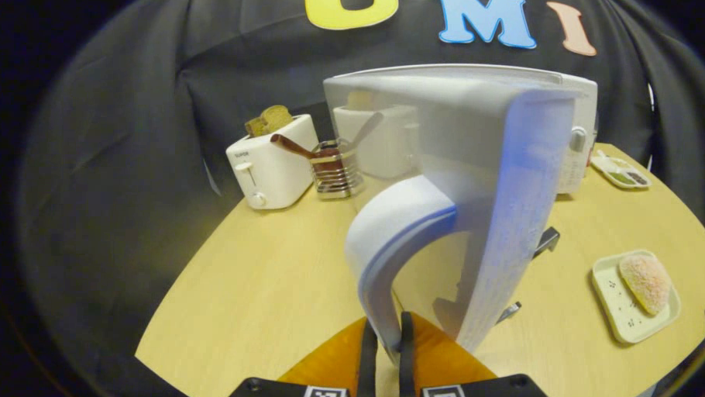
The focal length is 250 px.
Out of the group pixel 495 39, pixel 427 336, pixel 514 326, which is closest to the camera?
pixel 427 336

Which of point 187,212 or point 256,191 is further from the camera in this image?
point 187,212

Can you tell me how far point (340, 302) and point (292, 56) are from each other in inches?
32.51

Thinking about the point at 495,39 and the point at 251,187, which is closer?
the point at 251,187

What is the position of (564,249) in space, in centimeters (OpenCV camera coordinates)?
(30.8, 8.1, 25.6)

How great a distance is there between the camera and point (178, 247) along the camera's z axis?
0.682 metres

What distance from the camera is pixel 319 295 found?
0.986 feet

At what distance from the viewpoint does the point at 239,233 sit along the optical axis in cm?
47.8

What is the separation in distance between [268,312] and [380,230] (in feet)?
0.946

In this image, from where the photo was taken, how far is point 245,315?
0.285 metres

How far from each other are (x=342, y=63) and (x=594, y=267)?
875mm

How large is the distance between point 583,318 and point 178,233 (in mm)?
1025

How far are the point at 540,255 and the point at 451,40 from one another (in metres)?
0.787

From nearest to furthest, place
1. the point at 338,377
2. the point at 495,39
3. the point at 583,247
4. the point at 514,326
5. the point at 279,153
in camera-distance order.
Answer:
the point at 338,377 < the point at 514,326 < the point at 583,247 < the point at 279,153 < the point at 495,39

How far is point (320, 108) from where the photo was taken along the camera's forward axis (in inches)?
31.36

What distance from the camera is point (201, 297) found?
1.072ft

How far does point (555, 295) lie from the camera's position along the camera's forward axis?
0.202 metres

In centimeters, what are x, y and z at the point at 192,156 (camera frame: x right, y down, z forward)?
(-61.0, -18.8, 78.0)

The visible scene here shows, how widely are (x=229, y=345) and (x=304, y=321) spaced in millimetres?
119

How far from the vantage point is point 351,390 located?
6.5cm

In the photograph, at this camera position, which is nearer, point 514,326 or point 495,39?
point 514,326

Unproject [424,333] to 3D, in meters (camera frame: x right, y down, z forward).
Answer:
(0.035, 0.079, 0.105)

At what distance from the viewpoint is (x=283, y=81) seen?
0.743 metres
